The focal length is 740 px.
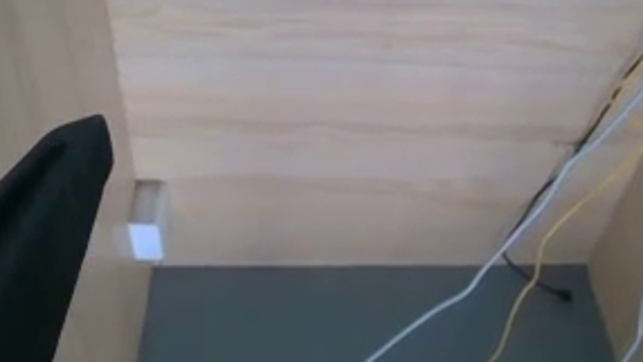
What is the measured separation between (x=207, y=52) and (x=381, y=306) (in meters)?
0.50

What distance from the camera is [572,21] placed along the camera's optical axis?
911mm

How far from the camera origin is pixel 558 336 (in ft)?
3.85

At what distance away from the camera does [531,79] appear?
3.185 ft

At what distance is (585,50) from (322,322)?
0.55 metres

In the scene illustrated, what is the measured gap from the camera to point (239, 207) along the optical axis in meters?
1.11

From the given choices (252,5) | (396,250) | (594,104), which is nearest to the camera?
(252,5)

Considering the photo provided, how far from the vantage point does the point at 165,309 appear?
3.794 feet

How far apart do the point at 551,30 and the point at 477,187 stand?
0.916 feet

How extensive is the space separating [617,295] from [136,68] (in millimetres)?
781

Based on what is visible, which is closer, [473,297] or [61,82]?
[61,82]

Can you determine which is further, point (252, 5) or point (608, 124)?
point (608, 124)

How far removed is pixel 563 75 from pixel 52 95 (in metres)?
0.63

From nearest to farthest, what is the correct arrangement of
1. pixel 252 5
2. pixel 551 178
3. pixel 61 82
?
pixel 61 82 < pixel 252 5 < pixel 551 178

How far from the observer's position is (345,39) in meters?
0.91

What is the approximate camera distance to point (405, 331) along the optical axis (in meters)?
1.16

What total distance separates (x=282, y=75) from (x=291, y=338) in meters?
0.41

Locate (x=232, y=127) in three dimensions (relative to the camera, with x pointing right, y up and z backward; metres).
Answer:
(-0.112, 0.066, -0.997)

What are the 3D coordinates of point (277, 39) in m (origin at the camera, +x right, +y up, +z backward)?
(-0.049, 0.163, -0.902)

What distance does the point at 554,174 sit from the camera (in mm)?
1101

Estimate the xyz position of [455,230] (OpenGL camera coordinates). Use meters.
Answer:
(0.210, -0.081, -1.182)

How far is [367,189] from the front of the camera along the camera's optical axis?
3.614 feet

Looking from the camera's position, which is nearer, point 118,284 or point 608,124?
point 118,284
